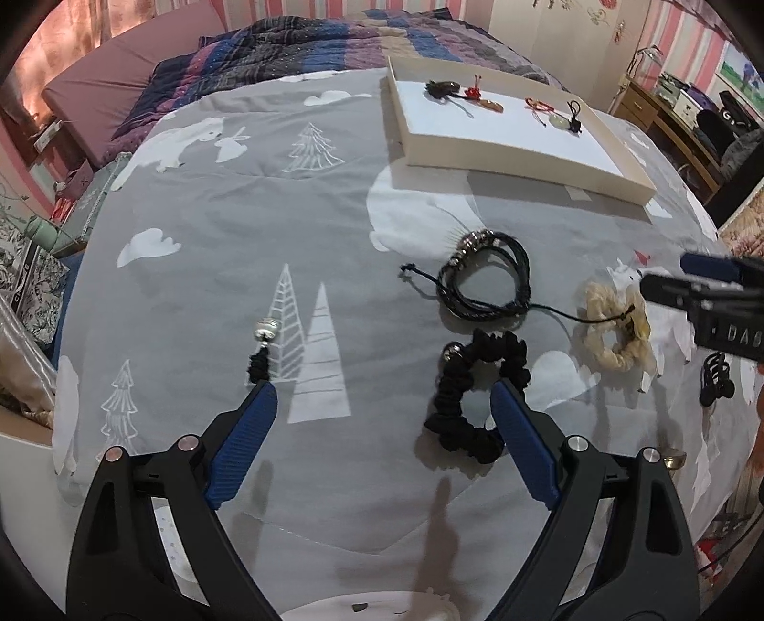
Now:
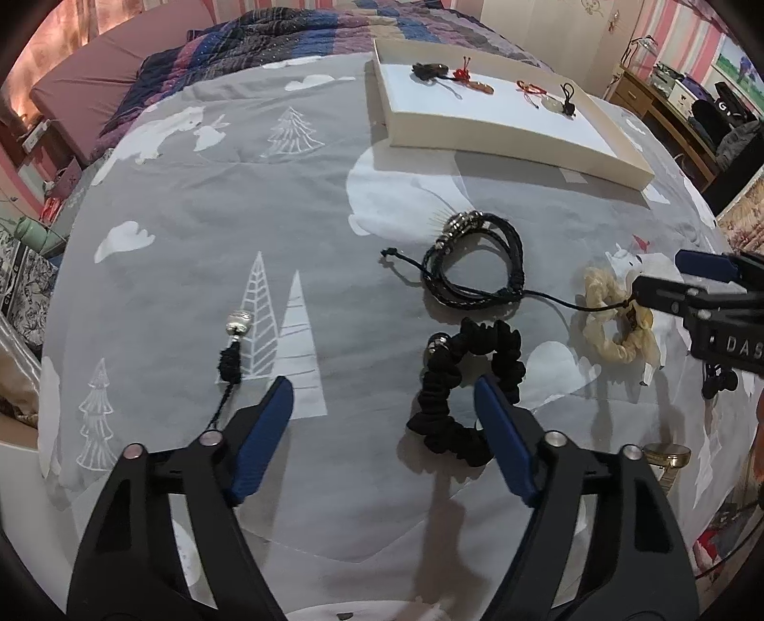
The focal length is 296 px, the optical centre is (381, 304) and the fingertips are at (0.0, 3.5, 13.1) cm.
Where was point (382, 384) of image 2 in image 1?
[401, 388]
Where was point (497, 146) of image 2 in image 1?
[507, 166]
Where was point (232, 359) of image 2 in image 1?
[261, 363]
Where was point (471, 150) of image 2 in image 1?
[482, 170]
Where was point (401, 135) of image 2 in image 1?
[418, 156]
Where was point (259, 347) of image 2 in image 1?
[286, 353]
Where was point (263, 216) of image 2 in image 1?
[288, 230]
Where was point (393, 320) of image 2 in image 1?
[410, 330]
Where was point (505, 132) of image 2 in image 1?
[515, 153]
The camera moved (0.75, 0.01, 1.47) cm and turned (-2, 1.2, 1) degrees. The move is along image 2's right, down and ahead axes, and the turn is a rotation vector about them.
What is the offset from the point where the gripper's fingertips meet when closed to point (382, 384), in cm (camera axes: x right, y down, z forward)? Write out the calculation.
Match in image 1: (401, 388)
Lens distortion: small
Corrected for the turn = (401, 388) rotated by (2, -1.2, -1) degrees = (396, 377)
Shift in x = 396 - 382 = 14 px
Pixels from centre = 396 - 381 = 15 px
Depth = (focal length * move right - pixels from centre * move ahead) / shift = (296 * 0.75 - 15 * 1.47) / 14 = (222 - 22.05) / 14 = 199.95 / 14 = 14.3 cm
Right of the camera = (x - centre x) * depth / focal length = (382 - 381) * 14.3 / 296 = 0.0 cm
Down from the camera = (y - centre y) * depth / focal length = (384 - 304) * 14.3 / 296 = 3.9 cm
Offset = (right, down, depth) - fingertips = (0.0, 3.9, 14.3) - (0.0, 3.5, 13.1) = (0.0, 0.4, 1.2) cm
Between the fingers? maybe
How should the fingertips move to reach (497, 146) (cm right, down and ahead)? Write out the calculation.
Match in image 1: (507, 166)
Lens distortion: too large to triangulate
Estimated depth: about 21.2 cm
Right of the camera: about 9.8 cm
Down from the camera: about -13.5 cm
Offset = (right, down, depth) - fingertips = (9.8, -13.5, 21.2) - (0.0, 3.5, 13.1) = (9.8, -17.0, 8.1) cm
Between the fingers? no
